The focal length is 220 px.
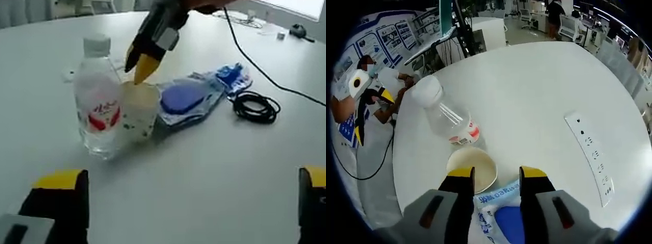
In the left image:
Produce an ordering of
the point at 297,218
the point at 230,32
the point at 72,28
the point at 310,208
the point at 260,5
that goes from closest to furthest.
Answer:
the point at 310,208 < the point at 297,218 < the point at 72,28 < the point at 230,32 < the point at 260,5

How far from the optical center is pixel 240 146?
0.373 m

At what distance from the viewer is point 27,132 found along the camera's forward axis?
329 millimetres

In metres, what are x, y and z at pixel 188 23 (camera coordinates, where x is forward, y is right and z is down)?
(1.114, 0.134, -0.543)

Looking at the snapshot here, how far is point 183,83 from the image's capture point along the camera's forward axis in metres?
0.503

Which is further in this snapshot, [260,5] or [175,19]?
[260,5]

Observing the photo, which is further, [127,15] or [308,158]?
[127,15]

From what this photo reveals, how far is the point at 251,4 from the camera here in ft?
7.080

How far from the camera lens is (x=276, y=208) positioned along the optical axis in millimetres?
270

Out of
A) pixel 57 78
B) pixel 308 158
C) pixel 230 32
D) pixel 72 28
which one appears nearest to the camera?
pixel 308 158

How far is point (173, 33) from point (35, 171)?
28.7 cm

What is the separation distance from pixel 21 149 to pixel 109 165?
0.150 meters

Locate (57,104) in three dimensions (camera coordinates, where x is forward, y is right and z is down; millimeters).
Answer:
(403, -213, -26)

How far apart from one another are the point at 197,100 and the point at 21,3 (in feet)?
3.350

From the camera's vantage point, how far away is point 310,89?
60.6 cm

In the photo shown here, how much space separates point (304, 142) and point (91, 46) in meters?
0.429

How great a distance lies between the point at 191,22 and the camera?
1143 millimetres

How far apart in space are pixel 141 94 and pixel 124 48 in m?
0.416

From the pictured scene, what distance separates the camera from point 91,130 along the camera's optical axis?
0.908ft

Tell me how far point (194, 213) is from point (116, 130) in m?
0.152

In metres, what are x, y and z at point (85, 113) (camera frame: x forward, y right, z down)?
(0.262, -0.097, -0.007)

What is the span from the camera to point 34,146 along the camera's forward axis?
311 millimetres

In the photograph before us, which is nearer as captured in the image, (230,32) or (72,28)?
(72,28)
